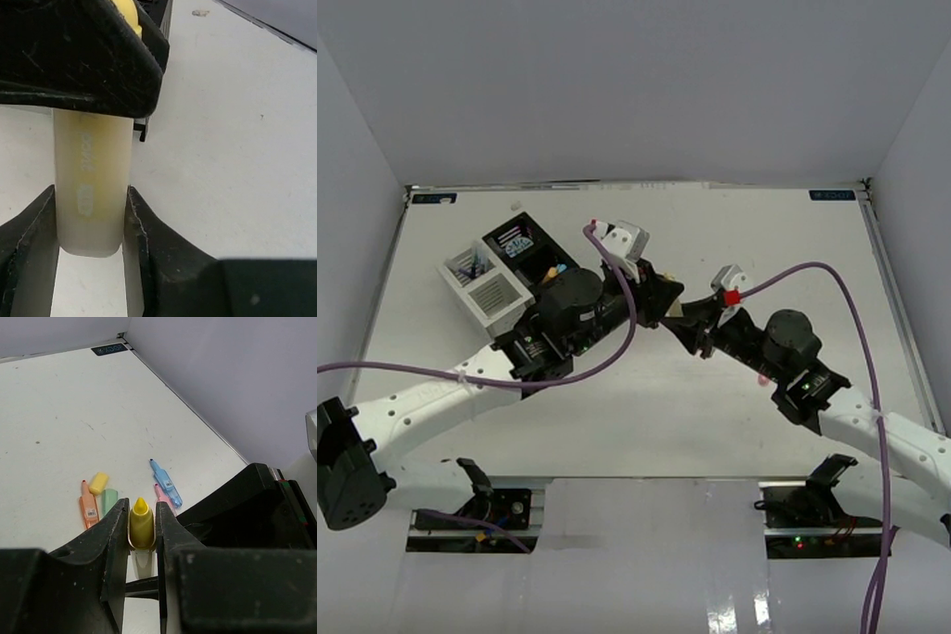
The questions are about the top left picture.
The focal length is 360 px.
Operator: I need to know whether the yellow highlighter at (89, 168) is less than 2.7 cm from the hand's fingertips.
Robot: No
